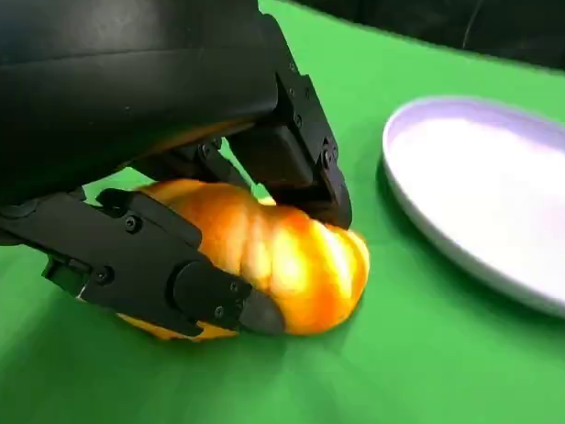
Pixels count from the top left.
distance camera the surface at (x=178, y=349)
(Unit: cm) 13.4
Is the surface at (x=157, y=415) at a shallower depth than the surface at (x=487, y=239)? Yes or no? yes
Guess how far the surface at (x=484, y=267) is from the lens. (Unit: cm) 15.8
Estimate the camera's range to the surface at (x=437, y=333). (Unit: cm) 15.2
Please give distance of the surface at (x=487, y=239) from the surface at (x=157, y=415). (Unit: cm) 17.7
